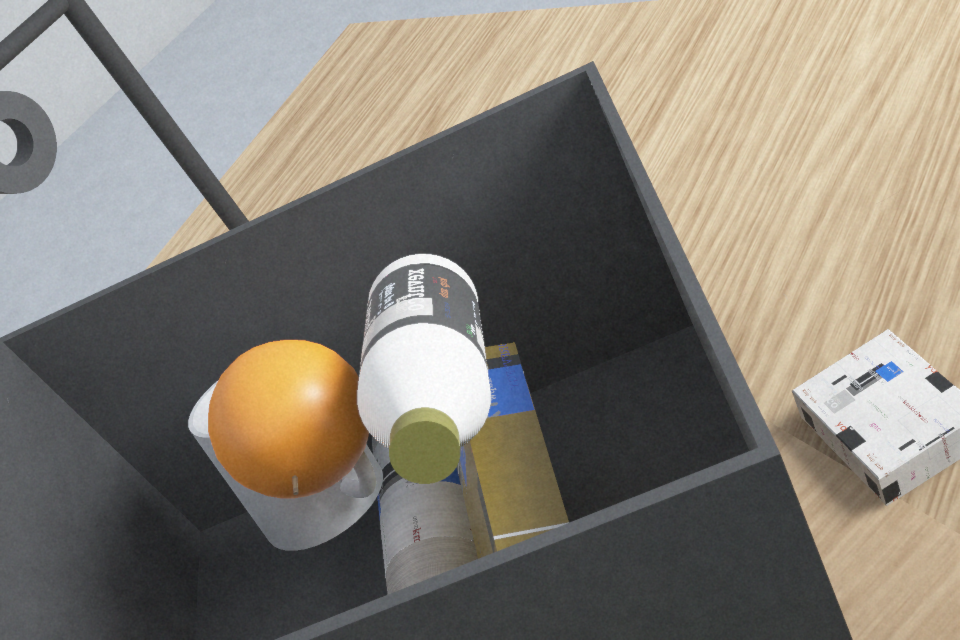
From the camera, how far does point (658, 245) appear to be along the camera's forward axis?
2.338 ft

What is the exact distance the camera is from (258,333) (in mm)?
711

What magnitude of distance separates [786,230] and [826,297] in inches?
2.96

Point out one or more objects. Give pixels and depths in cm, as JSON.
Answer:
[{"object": "bottle", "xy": [423, 366], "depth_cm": 49.4}]

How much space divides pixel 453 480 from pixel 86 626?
229mm

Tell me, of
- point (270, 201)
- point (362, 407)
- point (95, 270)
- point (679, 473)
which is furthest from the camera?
point (95, 270)

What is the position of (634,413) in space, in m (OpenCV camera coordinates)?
(0.101, 0.061, 0.731)

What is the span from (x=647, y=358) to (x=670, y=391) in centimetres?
3.6

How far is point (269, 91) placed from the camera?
10.848ft

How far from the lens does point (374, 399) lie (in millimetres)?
499

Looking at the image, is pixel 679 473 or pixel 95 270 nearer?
pixel 679 473

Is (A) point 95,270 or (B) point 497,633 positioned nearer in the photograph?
(B) point 497,633

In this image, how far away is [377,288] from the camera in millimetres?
596

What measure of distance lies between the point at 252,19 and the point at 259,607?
325.8 cm

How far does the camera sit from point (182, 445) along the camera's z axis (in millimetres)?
765

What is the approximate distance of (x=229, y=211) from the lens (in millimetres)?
906

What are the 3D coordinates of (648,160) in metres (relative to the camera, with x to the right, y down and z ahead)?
(0.137, -0.130, 0.910)

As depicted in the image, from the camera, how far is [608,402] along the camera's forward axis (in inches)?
29.39
